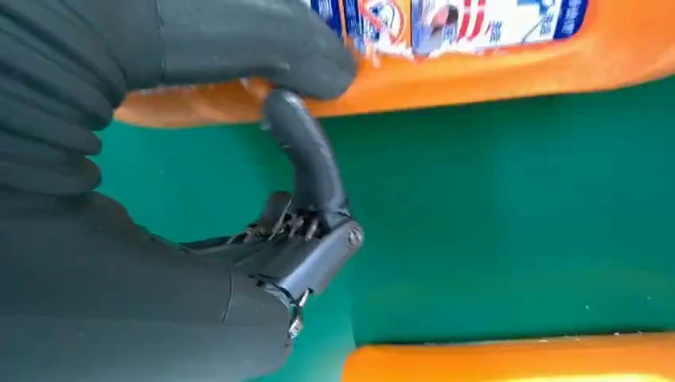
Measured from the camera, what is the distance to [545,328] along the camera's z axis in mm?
227

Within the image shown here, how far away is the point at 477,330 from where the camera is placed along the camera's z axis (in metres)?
0.24

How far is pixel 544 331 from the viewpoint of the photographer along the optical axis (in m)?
0.23

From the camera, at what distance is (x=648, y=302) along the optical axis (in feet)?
0.67

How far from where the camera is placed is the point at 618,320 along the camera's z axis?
0.21m

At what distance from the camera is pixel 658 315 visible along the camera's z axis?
209mm
